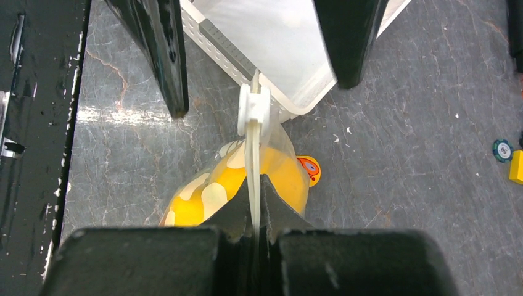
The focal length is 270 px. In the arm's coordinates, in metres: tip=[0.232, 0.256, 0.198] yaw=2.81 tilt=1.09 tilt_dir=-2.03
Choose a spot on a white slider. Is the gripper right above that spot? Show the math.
White slider: at (253, 108)
Where the gripper would land: (222, 190)
Gap right in the image ≈ -0.015 m (as if seen from straight overhead; perspective puts the point's pixel right of the landing spot)
Gap up in the image ≈ 0.021 m
Image right, in the arm's axes = (cos(yaw), sin(yaw)) = (cos(2.81), sin(2.81)) = (-0.946, 0.326)
Image up, in the arm's axes = (-sin(yaw), cos(yaw)) = (-0.326, -0.946)
Move = gap right × image right + gap up × image up = -0.015 × (-0.946, 0.326) + 0.021 × (-0.326, -0.946) = (0.007, -0.025) m
Goal = tip + move = (0.232, 0.256) + (0.007, -0.025) = (0.239, 0.231) m
Distance to move = √(0.007² + (-0.025)²) = 0.026 m
Lined up (within 0.02 m)? 0.026 ≥ 0.02, so no
